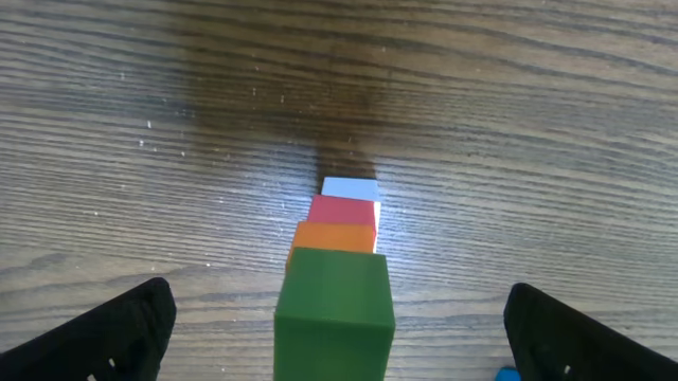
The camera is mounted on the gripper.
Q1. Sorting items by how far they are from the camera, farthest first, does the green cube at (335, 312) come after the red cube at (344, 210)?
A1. yes

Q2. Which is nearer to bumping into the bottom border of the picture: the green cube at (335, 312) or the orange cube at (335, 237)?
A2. the green cube

